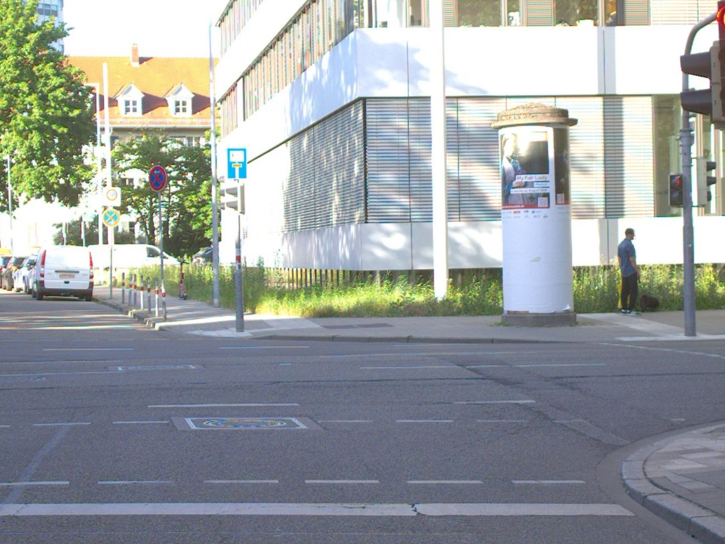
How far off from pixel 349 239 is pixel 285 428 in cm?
3666

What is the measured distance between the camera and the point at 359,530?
1063cm

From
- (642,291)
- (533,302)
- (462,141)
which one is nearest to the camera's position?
(533,302)

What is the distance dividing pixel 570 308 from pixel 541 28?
43.0 feet

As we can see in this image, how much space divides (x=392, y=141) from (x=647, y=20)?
23.7ft

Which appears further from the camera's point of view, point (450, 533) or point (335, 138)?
point (335, 138)

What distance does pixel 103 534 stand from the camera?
10507 mm

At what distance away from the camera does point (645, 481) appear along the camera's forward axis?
43.4 feet

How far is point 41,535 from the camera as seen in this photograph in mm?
10303

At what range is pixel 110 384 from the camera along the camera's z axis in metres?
21.7

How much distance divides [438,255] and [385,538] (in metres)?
36.8

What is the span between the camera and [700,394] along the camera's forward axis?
64.4 ft

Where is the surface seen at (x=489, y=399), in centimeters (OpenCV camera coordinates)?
(128, 128, 1927)

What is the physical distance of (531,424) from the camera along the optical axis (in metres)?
16.9

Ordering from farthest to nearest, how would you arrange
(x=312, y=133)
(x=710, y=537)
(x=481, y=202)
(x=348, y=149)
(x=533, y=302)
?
(x=312, y=133)
(x=348, y=149)
(x=481, y=202)
(x=533, y=302)
(x=710, y=537)

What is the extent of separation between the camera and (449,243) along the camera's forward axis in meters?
47.2

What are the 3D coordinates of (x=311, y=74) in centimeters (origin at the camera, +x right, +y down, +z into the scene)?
(-166, -642, 6203)

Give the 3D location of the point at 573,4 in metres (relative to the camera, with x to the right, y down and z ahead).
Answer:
(5.88, -7.42, 53.27)

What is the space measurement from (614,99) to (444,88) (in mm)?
4350

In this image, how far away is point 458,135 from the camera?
142 feet

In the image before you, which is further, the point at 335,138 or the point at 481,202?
the point at 335,138

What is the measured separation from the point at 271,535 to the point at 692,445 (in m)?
5.49

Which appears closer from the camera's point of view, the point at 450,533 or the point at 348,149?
the point at 450,533
